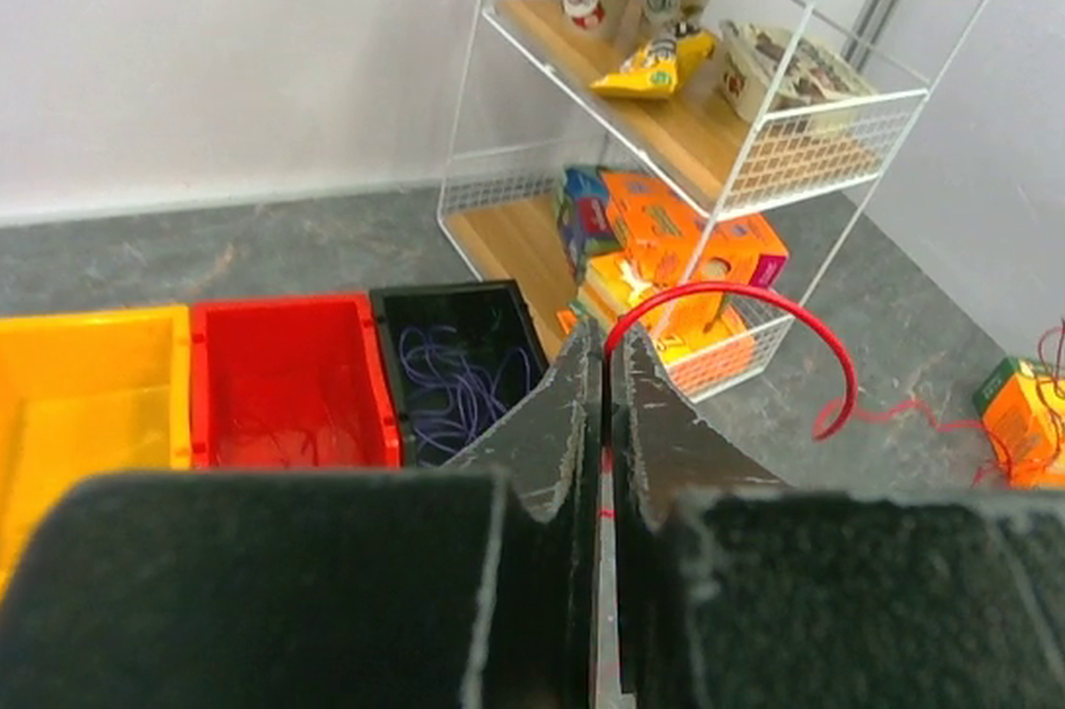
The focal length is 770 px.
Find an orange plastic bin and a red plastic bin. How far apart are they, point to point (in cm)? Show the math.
Orange plastic bin: at (85, 391), depth ≈ 53.7 cm
Red plastic bin: at (288, 381), depth ≈ 59.0 cm
Difference across the image ≈ 12.2 cm
Depth difference = 59.0 − 53.7 = 5.3 cm
Total distance = √(difference across the image² + depth difference²) = √(12.2² + 5.3²) = 13.3 cm
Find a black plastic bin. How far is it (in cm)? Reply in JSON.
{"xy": [487, 319], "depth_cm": 64.6}
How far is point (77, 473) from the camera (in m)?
0.501
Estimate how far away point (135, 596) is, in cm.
3.1
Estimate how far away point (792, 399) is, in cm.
73.0
